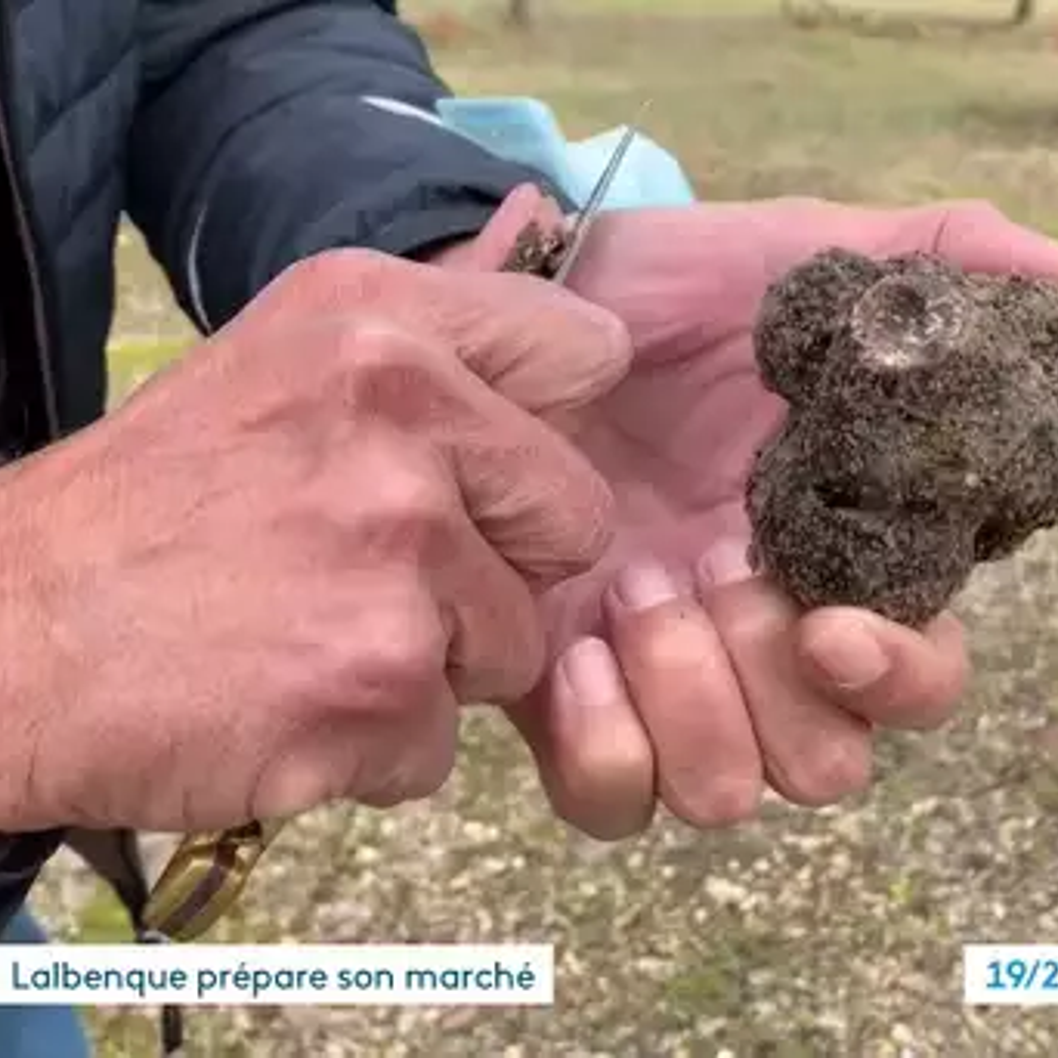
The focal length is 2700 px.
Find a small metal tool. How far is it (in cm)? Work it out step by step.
Pixel: (249, 842)
Opposite edges: (168, 935), (645, 106)
Size in pixels = √((645 − 168)² + (935 − 106)²) = 956 px
Physical size ≈ 18.8 cm
Depth = focal length × physical size ÷ size in pixels = 2700 × 18.8 ÷ 956 = 53.1 cm
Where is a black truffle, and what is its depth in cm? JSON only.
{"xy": [926, 425], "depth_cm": 53.4}
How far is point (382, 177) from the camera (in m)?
0.621
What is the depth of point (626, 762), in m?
0.520
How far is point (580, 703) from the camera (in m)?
0.526
